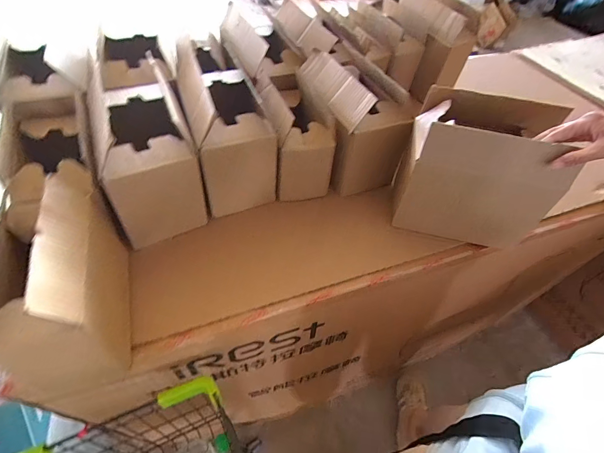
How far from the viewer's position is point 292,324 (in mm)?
550

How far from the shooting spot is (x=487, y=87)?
1.27 meters

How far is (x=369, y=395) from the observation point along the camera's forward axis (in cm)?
117.7

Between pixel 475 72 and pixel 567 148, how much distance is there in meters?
0.90

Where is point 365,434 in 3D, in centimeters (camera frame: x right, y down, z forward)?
(21.5, 70.3, 109.1)

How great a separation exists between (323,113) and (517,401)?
0.50 meters

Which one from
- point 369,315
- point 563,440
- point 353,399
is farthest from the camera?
point 353,399

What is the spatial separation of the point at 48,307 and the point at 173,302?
0.28 meters

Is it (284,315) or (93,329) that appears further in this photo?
(284,315)

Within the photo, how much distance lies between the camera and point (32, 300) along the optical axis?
0.953 ft

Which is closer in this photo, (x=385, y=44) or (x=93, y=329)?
(x=93, y=329)

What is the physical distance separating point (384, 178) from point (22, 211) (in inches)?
23.62

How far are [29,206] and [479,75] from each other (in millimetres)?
1378

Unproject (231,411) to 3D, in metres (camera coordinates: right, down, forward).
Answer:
(-0.178, 0.466, 0.816)

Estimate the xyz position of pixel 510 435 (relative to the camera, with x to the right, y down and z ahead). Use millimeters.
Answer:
(219, 219, 339)

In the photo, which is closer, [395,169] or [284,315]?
[284,315]

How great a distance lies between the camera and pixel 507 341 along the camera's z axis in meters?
1.29

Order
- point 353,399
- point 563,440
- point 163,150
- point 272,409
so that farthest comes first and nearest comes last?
point 353,399 > point 272,409 > point 163,150 > point 563,440

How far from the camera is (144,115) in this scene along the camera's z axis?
1.919 feet

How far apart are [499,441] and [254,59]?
2.536 ft

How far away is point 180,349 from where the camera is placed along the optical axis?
1.564 feet

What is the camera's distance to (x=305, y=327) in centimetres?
57.4

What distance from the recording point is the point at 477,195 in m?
0.52
